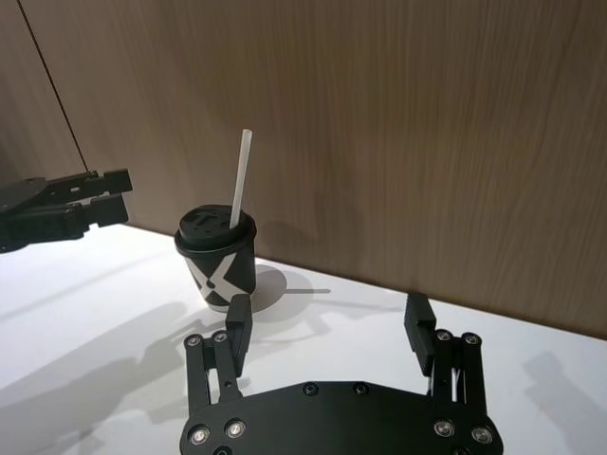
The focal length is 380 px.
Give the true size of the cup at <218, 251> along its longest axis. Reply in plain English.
Roughly 11.3 cm.
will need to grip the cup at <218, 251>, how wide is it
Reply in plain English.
7.9 cm
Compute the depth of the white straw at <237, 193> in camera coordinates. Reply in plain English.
It's about 37.1 cm away.
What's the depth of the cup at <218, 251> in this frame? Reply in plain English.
Roughly 38.1 cm from the viewpoint.
